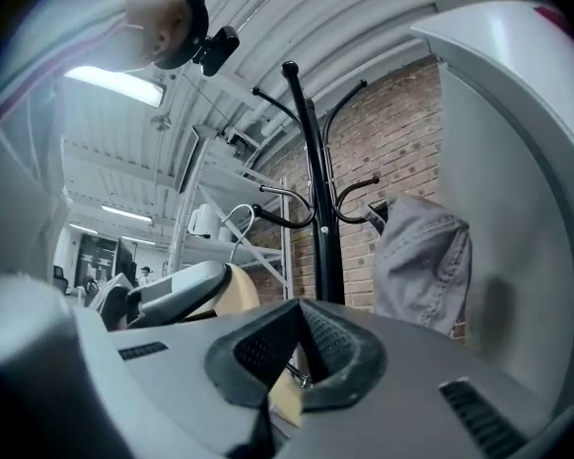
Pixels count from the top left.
Input: Work out which of the garment at column 425, row 259 and the surface at column 301, row 225 is closer to the camera.
Output: garment at column 425, row 259
Input: the depth at the surface at column 180, row 243, in inches? A rough figure will do. Digits only.
Output: 21
Input: What is the distance between the camera and the rack at column 322, row 225, in inches? A rough figure will do. Digits only.
Output: 10
Input: The surface at column 363, row 113 further away than the surface at column 329, row 97?
Output: Nope
Input: Seen from the camera, which is farther off, the surface at column 352, row 182 or the surface at column 370, row 255?
Output: surface at column 352, row 182
Input: Tell me how far into the scene the surface at column 377, row 281 sits, measured from the camera. I need it in inches. A rough figure will do. Digits only.
Output: 6
Input: Compute the norm of the vector from the rack at column 322, row 225 to the garment at column 425, row 259. I need it in inches. A rough figure will do. Digits only.
Output: 7
